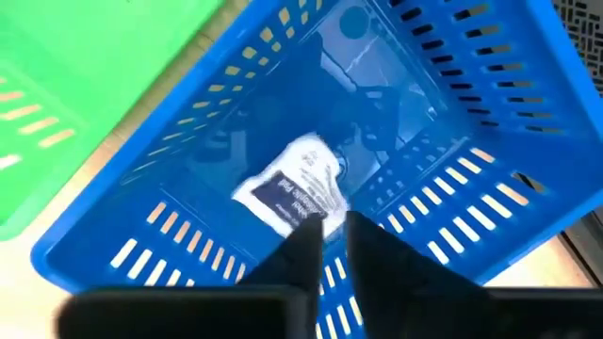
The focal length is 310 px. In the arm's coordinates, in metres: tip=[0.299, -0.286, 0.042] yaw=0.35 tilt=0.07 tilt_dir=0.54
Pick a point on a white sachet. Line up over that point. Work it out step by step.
White sachet: at (297, 189)
Spot straight below the gripper: (320, 188)
Gap right in the image ~ -0.011 m
Gap up in the image ~ 0.000 m
Image right, in the arm's axes = (cos(yaw), sin(yaw)) = (cos(0.35), sin(0.35)) = (0.939, 0.343)
Image up, in the arm's axes = (-sin(yaw), cos(yaw)) = (-0.343, 0.939)
Move = gap right * image right + gap up * image up = -0.011 * (0.939, 0.343) + 0.000 * (-0.343, 0.939) = (-0.010, -0.004) m
Goal = tip + move = (0.299, -0.286) + (-0.010, -0.004) = (0.289, -0.290) m
Distance to move = sqrt((-0.010)**2 + (-0.004)**2) = 0.011 m
Already lined up (within 0.02 m)? 0.011 < 0.02, so yes
